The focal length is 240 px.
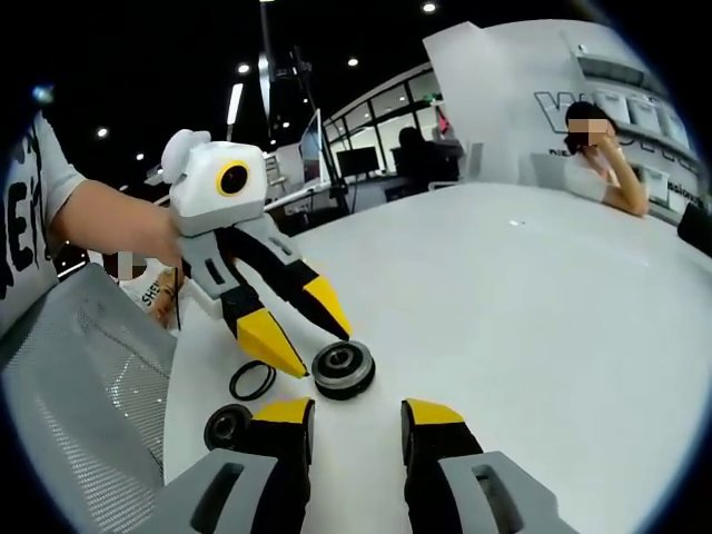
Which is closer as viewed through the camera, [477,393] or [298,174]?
[477,393]

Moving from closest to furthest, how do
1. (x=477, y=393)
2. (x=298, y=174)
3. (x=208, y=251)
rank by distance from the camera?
(x=477, y=393), (x=208, y=251), (x=298, y=174)

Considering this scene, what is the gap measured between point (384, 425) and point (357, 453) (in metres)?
0.023

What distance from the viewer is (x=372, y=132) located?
3431 millimetres

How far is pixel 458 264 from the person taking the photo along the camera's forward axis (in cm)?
27.3

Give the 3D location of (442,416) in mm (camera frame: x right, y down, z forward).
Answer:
(32, 51, 76)

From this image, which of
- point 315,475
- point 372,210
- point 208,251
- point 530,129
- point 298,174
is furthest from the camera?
point 298,174

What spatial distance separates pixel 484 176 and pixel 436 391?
2259mm

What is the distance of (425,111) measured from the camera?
8.237ft

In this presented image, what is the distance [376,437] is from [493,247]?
294mm

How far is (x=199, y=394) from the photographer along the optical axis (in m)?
0.162

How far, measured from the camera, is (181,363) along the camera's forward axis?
208mm

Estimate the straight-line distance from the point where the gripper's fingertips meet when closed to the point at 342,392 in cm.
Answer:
2.0

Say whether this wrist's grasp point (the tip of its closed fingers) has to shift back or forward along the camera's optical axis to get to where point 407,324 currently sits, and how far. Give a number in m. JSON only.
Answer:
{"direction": "forward", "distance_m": 0.073}

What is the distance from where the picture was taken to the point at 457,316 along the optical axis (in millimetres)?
190

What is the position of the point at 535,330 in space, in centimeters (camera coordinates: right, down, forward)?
(14.2, 3.8, 14.6)

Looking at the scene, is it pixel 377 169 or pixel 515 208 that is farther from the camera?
pixel 377 169

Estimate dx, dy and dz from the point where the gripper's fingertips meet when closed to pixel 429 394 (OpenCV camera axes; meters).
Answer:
(0.041, 0.007, 0.005)

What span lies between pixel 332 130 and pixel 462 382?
498.3 cm

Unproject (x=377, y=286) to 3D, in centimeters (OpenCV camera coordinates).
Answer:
(2.3, 0.3, 27.0)

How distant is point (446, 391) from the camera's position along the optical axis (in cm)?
13.0

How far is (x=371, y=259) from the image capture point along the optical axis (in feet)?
1.129

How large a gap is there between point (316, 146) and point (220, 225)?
1.991 feet

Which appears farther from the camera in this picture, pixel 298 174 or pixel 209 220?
pixel 298 174

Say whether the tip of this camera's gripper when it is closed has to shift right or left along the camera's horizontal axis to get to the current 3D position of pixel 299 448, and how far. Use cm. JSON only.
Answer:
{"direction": "left", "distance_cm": 2.4}

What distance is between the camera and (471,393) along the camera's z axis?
0.122 meters

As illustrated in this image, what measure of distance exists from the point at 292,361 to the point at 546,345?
17.9 centimetres
